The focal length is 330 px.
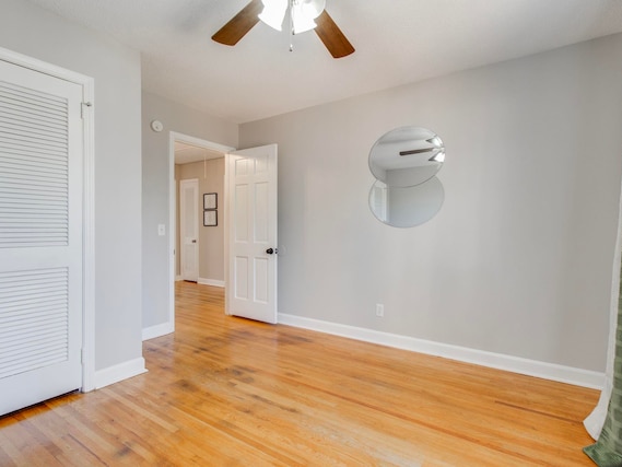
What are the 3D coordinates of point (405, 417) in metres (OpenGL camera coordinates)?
(0.59, -1.15, -2.05)

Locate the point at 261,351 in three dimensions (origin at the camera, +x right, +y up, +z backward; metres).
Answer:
(-0.46, -1.12, -3.18)

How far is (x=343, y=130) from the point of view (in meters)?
3.61

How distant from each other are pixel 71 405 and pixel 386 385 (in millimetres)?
2155

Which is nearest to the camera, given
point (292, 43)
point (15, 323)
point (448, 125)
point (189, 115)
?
point (15, 323)

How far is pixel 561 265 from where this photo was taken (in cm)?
250

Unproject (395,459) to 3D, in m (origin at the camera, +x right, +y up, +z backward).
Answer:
(0.43, -1.15, -1.67)

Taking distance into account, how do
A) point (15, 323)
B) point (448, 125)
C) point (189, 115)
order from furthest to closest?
point (189, 115) → point (448, 125) → point (15, 323)

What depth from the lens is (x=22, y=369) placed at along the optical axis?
2.15m

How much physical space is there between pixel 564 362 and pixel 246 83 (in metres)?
3.65

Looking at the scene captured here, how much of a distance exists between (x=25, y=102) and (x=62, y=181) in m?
0.50

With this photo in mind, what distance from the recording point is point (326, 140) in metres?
3.74

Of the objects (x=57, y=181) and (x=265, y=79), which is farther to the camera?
(x=265, y=79)

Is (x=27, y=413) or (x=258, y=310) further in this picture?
(x=258, y=310)

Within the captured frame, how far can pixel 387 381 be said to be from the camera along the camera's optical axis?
255cm

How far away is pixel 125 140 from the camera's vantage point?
2.61 m

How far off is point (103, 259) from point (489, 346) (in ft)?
10.4

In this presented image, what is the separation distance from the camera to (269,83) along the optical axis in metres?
3.25

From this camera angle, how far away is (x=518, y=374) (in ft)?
8.60

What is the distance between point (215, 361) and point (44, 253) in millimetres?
1522

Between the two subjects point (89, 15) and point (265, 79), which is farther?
point (265, 79)

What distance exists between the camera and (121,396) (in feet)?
7.69

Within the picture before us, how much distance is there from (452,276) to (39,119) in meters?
3.31
